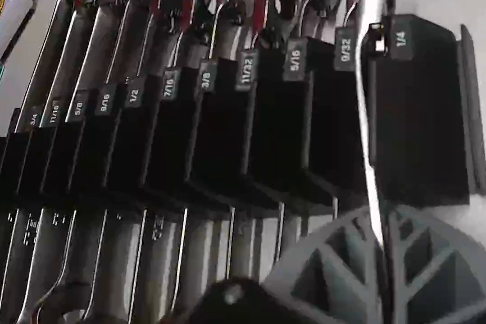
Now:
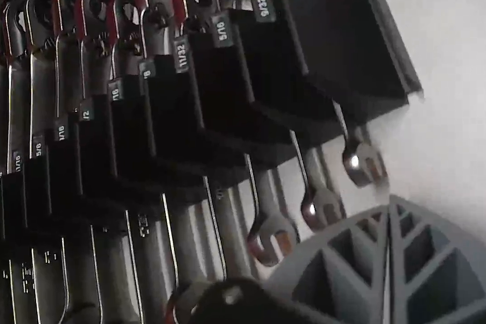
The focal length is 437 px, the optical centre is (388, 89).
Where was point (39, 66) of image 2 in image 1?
[104, 20]
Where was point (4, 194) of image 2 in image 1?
[30, 146]
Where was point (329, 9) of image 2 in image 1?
moved
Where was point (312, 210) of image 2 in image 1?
hidden
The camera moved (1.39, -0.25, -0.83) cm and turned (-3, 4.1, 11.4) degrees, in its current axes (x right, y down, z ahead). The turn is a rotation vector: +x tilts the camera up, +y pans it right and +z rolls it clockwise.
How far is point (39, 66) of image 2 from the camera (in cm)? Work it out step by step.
Match in image 1: (104, 20)
Lens distortion: too large to triangulate
Depth by eye ≈ 19.5 cm
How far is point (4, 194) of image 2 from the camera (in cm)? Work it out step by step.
Match in image 1: (30, 146)
Lens distortion: too large to triangulate
Depth by eye ≈ 15.7 cm
